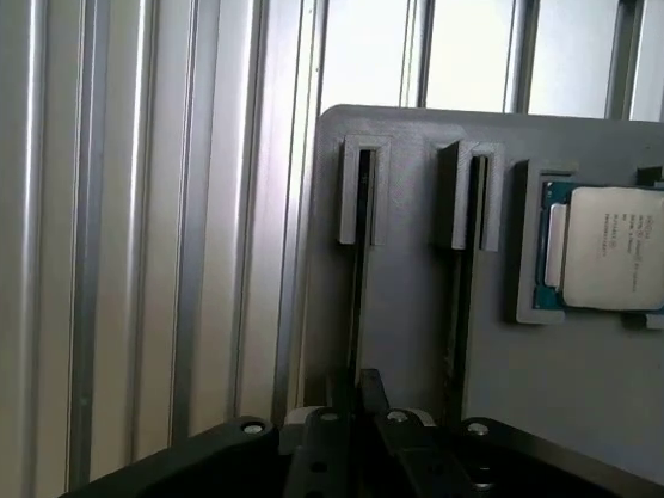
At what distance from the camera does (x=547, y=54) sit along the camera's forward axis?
18.2cm

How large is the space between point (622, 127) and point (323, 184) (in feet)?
0.374

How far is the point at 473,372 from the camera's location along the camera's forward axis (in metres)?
0.179

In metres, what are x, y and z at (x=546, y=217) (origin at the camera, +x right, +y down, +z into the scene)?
(0.075, -0.011, 0.166)

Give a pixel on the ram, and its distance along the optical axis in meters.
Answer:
(355, 307), 0.172 meters

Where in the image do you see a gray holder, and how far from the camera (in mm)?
(413,314), 177 mm

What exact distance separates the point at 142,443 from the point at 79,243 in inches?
3.22

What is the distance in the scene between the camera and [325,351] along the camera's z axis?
0.585 feet

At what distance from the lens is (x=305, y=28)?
178mm

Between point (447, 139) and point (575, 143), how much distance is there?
0.048 metres

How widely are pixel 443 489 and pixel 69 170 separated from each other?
168mm

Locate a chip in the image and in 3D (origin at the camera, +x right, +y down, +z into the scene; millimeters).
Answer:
[612,249], at (97, 0, 166)

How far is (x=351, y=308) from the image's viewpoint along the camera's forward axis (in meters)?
0.175

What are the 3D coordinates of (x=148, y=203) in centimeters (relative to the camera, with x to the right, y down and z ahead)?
(-7.0, -1.7, 17.6)

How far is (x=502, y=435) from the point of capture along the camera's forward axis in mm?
102

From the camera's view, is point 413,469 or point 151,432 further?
point 151,432

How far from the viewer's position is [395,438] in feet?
0.331

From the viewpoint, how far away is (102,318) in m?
0.177

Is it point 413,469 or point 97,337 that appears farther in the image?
point 97,337
